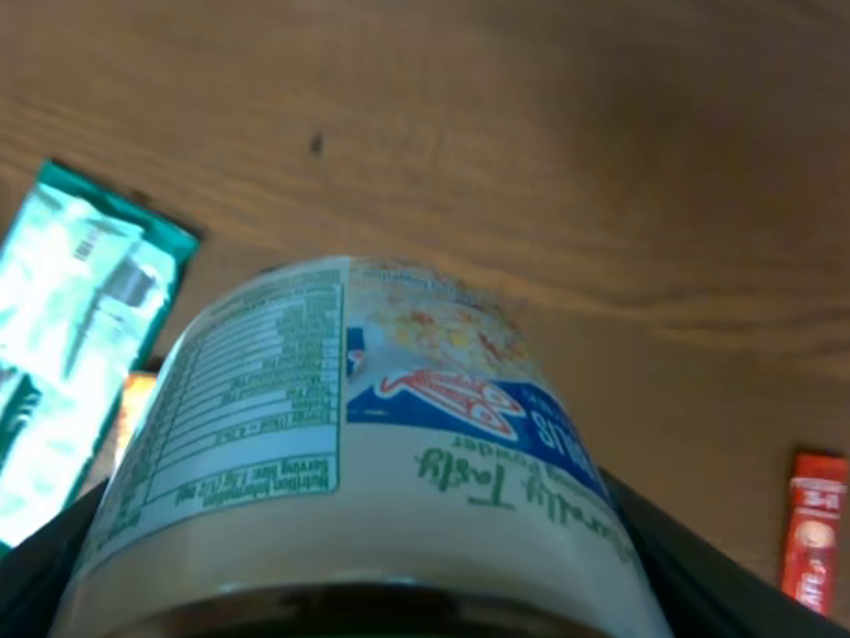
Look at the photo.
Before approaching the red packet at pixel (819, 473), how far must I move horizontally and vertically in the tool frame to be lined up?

Shift 12.3 inches right and 7.6 inches down.

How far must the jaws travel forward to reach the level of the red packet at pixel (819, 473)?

9.6 inches or so.

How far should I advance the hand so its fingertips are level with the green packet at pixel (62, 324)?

11.7 inches or so.

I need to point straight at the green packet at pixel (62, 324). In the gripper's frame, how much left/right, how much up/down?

Shift 7.7 inches left and 4.5 inches down.

